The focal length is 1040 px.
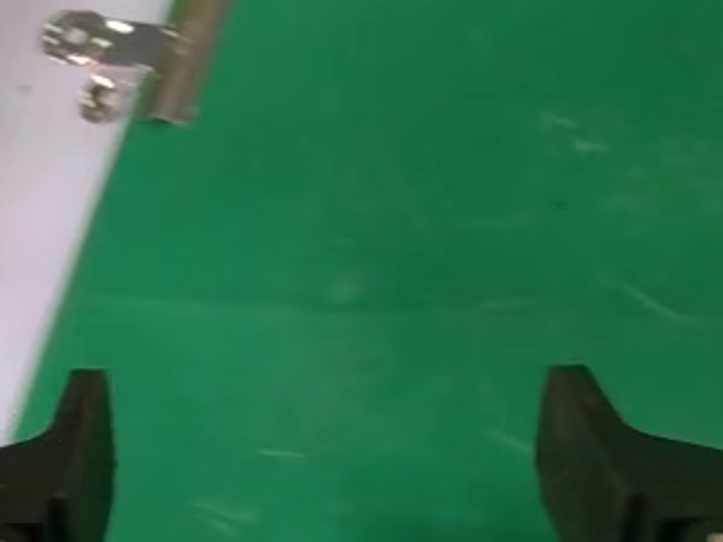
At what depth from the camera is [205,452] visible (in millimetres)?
288

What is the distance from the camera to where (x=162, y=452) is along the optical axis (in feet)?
0.955

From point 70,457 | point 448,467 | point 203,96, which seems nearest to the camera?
point 70,457

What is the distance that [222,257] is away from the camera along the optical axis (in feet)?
1.067

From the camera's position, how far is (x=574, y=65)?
1.104 ft

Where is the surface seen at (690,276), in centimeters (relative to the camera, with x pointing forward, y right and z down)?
(28.7, 8.7, 0.2)

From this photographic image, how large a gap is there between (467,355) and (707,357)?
2.40 inches

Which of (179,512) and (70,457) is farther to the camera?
(179,512)

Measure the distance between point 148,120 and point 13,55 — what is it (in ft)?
0.639

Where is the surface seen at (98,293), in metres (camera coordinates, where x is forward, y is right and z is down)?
(0.328, -0.085, 0.007)

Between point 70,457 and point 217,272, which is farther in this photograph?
point 217,272

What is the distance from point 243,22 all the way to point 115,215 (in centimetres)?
8.9

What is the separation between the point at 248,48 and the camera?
1.226 feet

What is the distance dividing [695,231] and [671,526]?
184mm

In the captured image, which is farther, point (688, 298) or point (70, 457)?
point (688, 298)

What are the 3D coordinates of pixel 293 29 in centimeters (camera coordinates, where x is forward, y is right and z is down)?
(37.3, -2.5, -8.4)

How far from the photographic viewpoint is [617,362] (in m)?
0.278

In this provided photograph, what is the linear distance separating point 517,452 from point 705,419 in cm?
4.6

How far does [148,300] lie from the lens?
32.3 centimetres

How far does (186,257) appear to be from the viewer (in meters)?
0.328

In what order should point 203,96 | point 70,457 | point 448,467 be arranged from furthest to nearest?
point 203,96 > point 448,467 > point 70,457

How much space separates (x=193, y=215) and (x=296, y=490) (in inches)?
4.17

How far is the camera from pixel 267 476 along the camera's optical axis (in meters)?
0.280
